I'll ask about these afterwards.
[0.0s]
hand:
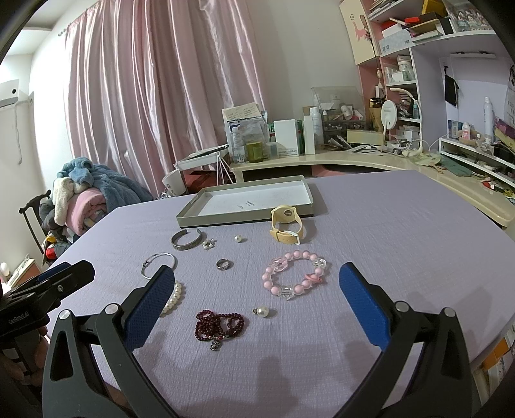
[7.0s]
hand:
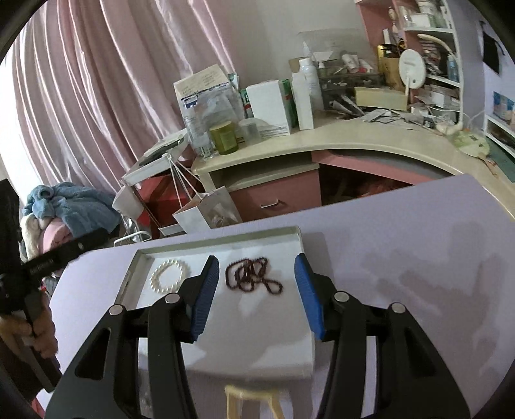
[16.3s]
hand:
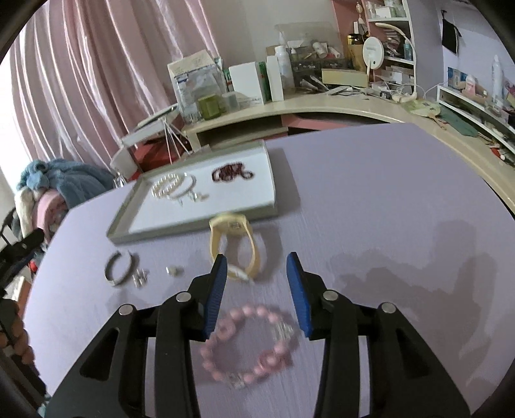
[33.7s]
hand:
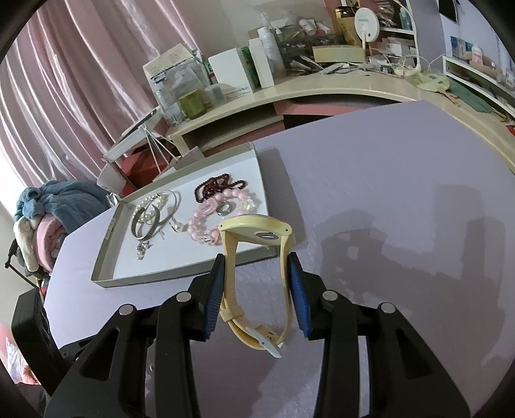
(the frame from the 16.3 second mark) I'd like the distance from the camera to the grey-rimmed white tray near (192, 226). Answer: ~25.7 centimetres.
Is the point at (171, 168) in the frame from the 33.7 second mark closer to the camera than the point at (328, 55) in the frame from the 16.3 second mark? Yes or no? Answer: Yes.
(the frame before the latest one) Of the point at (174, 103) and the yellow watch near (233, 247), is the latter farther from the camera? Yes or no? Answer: No.
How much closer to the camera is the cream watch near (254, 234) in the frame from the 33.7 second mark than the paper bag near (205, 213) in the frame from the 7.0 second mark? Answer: 47.8 centimetres.
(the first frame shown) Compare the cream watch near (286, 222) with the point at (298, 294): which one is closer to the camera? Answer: The point at (298, 294).
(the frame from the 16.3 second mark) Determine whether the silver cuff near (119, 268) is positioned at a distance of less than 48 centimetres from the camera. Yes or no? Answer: Yes.
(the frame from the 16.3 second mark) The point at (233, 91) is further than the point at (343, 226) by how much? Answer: ~47.0 centimetres.
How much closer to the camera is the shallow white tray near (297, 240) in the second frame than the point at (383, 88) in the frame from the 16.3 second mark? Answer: 34.3 centimetres.
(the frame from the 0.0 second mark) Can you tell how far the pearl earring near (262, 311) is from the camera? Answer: ~20.3 centimetres.
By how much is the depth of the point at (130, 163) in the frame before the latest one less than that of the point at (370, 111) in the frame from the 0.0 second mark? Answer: 34.7 centimetres.
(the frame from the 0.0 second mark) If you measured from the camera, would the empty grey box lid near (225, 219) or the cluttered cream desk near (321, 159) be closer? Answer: The empty grey box lid.
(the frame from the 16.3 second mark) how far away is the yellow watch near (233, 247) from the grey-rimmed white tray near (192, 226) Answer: ~6.5 centimetres.
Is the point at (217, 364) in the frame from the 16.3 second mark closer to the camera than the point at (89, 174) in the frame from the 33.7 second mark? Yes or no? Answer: Yes.
